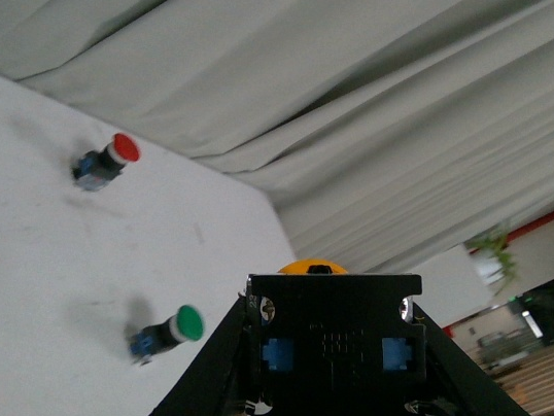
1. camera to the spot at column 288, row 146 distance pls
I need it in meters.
About 0.836 m.
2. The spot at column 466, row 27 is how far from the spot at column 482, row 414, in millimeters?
roughly 728 mm
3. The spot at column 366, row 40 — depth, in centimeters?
I'd estimate 59.6 cm.
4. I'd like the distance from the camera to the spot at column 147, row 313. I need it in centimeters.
It's roughly 47.3 cm from the lens.
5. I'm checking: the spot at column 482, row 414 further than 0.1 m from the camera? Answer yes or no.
No
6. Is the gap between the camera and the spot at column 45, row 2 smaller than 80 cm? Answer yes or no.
Yes
